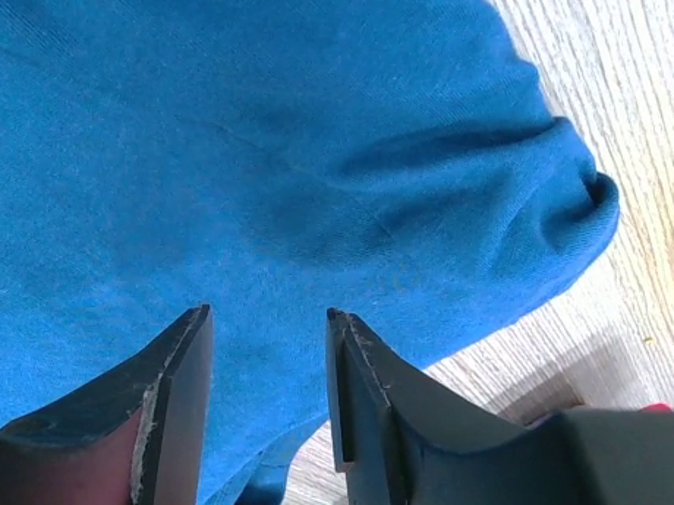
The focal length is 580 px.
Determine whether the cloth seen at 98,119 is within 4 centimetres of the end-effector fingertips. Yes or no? No.
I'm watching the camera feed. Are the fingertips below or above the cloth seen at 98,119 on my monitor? Below.
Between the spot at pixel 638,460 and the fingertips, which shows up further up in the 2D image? The fingertips.
